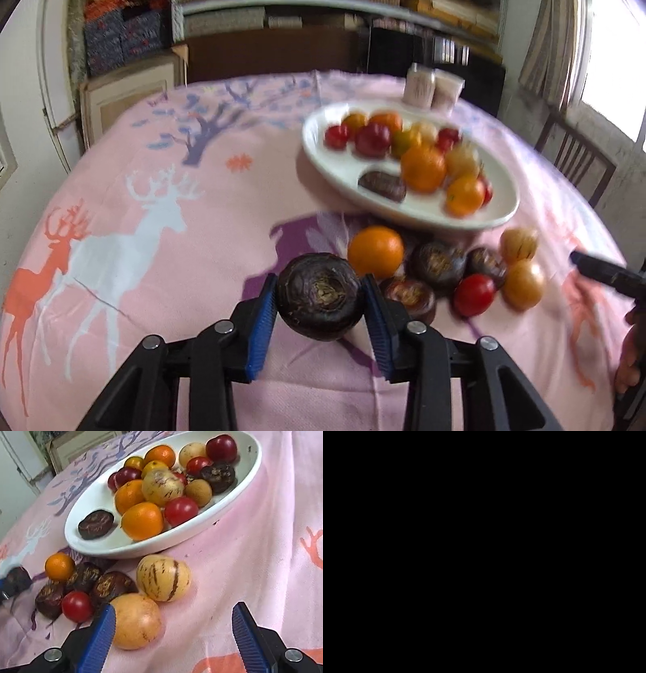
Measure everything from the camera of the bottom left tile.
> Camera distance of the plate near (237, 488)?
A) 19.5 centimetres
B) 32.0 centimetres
A) 19.5 centimetres
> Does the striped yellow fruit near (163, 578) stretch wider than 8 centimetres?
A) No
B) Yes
A) No
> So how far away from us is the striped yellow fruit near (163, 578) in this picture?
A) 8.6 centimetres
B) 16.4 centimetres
B) 16.4 centimetres
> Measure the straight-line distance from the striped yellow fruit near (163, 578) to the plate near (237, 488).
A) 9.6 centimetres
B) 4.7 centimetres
A) 9.6 centimetres
